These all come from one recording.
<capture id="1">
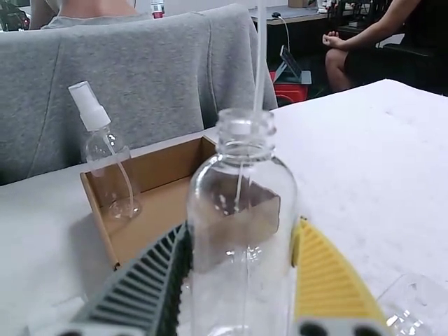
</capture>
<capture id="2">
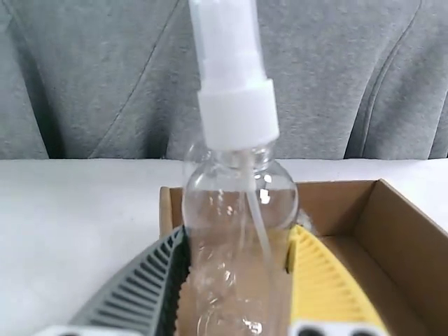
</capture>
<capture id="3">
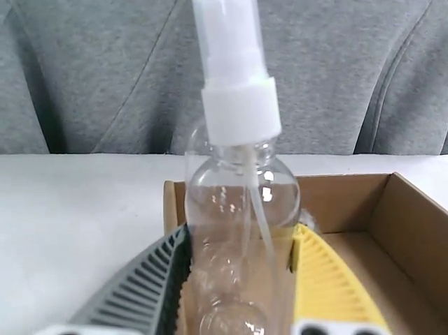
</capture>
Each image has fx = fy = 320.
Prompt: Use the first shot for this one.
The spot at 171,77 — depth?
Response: 53cm

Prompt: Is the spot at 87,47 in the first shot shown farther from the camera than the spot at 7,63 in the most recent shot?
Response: yes

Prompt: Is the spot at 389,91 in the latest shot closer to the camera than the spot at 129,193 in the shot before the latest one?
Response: no

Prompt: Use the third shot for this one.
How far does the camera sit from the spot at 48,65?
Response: 34cm

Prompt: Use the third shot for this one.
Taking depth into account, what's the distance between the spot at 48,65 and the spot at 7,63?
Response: 4cm

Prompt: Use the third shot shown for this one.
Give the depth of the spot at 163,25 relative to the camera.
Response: 32cm

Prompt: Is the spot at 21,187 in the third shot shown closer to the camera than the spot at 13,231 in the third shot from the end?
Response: yes

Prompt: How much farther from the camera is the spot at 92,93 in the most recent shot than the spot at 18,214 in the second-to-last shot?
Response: 9cm

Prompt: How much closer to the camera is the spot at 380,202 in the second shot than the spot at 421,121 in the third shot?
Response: 17cm

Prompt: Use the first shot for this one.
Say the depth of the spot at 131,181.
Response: 39cm

